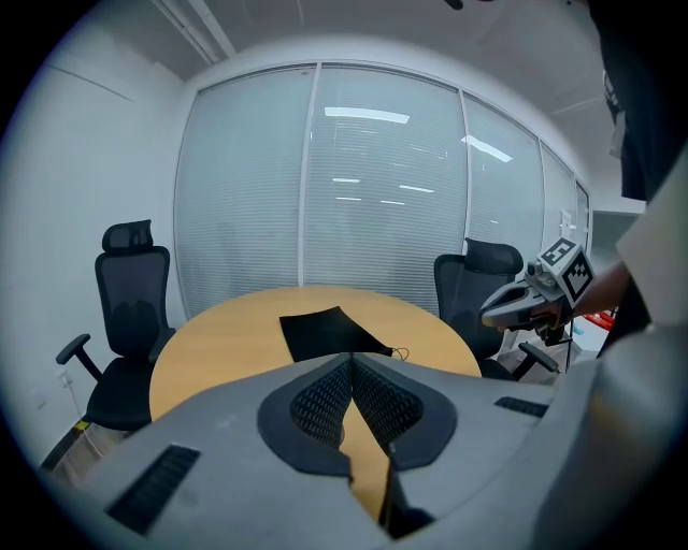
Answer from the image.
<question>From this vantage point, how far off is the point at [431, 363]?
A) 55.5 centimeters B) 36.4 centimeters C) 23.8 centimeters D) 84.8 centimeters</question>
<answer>B)</answer>
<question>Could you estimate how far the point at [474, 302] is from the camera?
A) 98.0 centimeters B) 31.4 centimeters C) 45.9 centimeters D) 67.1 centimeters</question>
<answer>D)</answer>
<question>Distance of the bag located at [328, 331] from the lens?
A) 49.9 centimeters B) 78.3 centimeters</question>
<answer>A)</answer>
